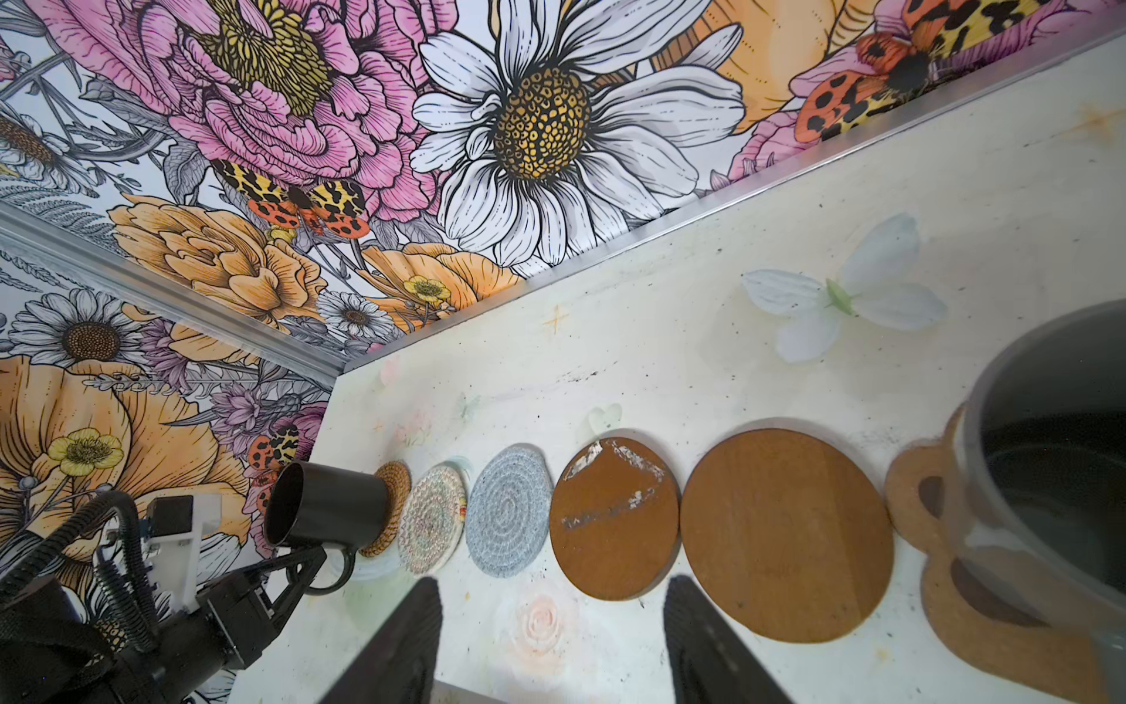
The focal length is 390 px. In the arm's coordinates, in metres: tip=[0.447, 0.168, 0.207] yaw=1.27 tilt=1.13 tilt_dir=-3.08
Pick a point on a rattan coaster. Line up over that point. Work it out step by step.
Rattan coaster: pixel (510, 500)
Where the gripper would land: (748, 613)
Gap right in the picture ~ -0.188 m
Gap up in the picture ~ 0.090 m
Picture right, in the arm's axes = (cos(yaw), sin(yaw)) = (cos(1.27), sin(1.27)) = (0.296, 0.955)
Picture up, in the arm's axes = (-sin(yaw), cos(yaw)) = (-0.955, 0.296)
Move = gap right * picture right + gap up * picture up = -0.188 * (0.296, 0.955) + 0.090 * (-0.955, 0.296) = (-0.142, -0.153) m
Target = tip + move = (0.447, 0.168) + (-0.142, -0.153) = (0.305, 0.015) m
Distance to move = sqrt((-0.142)**2 + (-0.153)**2) = 0.209 m
Already lined up (within 0.02 m)? 0.209 >= 0.02, so no
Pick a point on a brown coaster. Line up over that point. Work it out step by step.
Brown coaster: pixel (783, 517)
Where the gripper would land: (748, 613)
Gap right in the picture ~ 0.031 m
Gap up in the picture ~ 0.044 m
Picture right, in the arm's axes = (cos(yaw), sin(yaw)) = (cos(1.27), sin(1.27)) = (0.296, 0.955)
Picture up, in the arm's axes = (-sin(yaw), cos(yaw)) = (-0.955, 0.296)
Move = gap right * picture right + gap up * picture up = 0.031 * (0.296, 0.955) + 0.044 * (-0.955, 0.296) = (-0.033, 0.043) m
Target = tip + move = (0.447, 0.168) + (-0.033, 0.043) = (0.414, 0.211) m
Distance to move = sqrt((-0.033)**2 + 0.043**2) = 0.054 m
Already lined up (within 0.02 m)? 0.054 >= 0.02, so no
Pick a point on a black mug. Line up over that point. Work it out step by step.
Black mug: pixel (326, 507)
Where the gripper would land: (748, 613)
Gap right in the picture ~ -0.374 m
Gap up in the picture ~ 0.099 m
Picture right, in the arm's axes = (cos(yaw), sin(yaw)) = (cos(1.27), sin(1.27)) = (0.296, 0.955)
Picture up, in the arm's axes = (-sin(yaw), cos(yaw)) = (-0.955, 0.296)
Move = gap right * picture right + gap up * picture up = -0.374 * (0.296, 0.955) + 0.099 * (-0.955, 0.296) = (-0.205, -0.328) m
Target = tip + move = (0.447, 0.168) + (-0.205, -0.328) = (0.242, -0.160) m
Distance to move = sqrt((-0.205)**2 + (-0.328)**2) = 0.387 m
Already lined up (within 0.02 m)? 0.387 >= 0.02, so no
